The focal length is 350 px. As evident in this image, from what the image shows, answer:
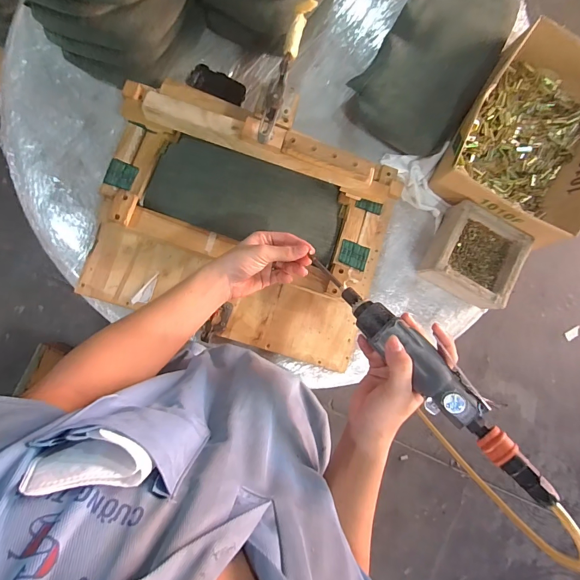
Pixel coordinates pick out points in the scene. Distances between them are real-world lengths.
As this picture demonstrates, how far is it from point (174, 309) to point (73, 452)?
237 mm

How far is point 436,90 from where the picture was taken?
0.720 m

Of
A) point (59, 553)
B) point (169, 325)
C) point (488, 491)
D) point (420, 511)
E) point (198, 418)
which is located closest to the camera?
point (59, 553)

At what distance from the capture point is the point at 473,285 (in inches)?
27.57

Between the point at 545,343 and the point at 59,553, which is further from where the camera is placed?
the point at 545,343

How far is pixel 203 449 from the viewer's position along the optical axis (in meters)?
0.277

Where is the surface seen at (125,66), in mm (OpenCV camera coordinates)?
(-289, -391, 617)

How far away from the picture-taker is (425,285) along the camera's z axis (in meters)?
0.770

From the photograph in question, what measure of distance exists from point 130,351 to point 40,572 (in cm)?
25.6

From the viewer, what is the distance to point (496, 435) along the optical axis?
13.69 inches

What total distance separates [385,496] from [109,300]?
4.809 ft

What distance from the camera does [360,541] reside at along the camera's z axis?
0.403 meters

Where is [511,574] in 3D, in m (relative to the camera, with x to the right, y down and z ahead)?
(0.979, 1.258, 1.557)

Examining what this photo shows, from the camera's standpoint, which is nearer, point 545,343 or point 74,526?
point 74,526

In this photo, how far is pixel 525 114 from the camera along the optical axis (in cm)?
79.9

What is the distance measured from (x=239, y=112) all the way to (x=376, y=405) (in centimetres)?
57.3

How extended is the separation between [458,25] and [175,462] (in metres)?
0.907

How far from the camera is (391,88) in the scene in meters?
0.704

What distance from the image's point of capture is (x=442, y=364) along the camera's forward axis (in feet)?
1.256

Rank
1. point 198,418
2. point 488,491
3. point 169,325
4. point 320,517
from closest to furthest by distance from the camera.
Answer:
point 320,517
point 198,418
point 169,325
point 488,491

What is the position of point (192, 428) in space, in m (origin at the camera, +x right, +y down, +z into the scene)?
(-0.079, 0.112, 0.285)

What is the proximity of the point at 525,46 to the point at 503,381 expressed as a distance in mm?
1374
